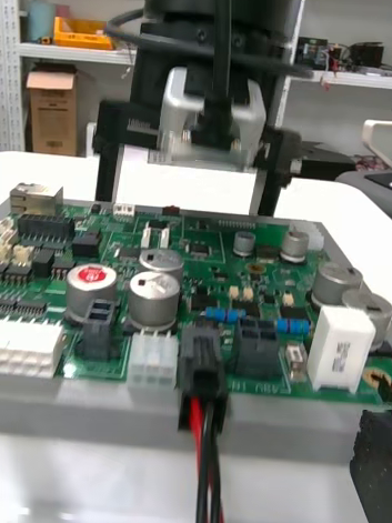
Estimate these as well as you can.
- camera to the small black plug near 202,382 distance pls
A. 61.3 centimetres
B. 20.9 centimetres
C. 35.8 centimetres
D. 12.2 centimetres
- D
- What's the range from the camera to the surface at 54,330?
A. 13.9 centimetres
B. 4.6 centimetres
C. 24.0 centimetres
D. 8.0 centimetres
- A
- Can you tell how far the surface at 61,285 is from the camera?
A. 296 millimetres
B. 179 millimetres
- B
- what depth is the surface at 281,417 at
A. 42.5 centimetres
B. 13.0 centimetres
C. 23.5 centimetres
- B
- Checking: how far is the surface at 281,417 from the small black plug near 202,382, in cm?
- 2.7 centimetres
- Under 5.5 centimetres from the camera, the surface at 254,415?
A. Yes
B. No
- B
